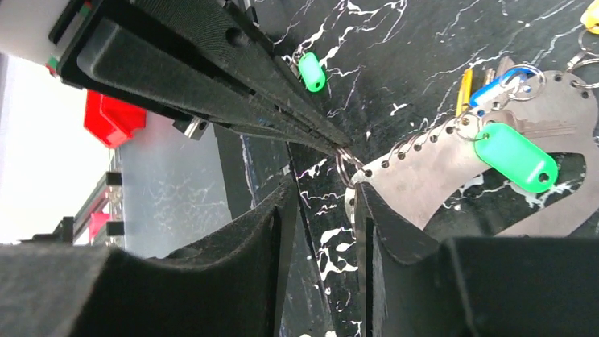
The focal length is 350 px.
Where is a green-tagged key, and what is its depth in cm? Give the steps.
Location: (503, 147)
Edges: (480, 132), (553, 183)
Apparent span = sqrt((553 - 480)**2 + (183 - 132)**2) = 89 px
Actual span ~ 4.8 cm
Distance from the camera = focal length * actual span / apparent span = 350 * 4.8 / 89 = 18.9 cm
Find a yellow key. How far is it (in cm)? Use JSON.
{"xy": [465, 85], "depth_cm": 23.3}
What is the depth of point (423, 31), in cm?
27.6
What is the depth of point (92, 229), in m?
0.773
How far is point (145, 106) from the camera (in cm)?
16.9
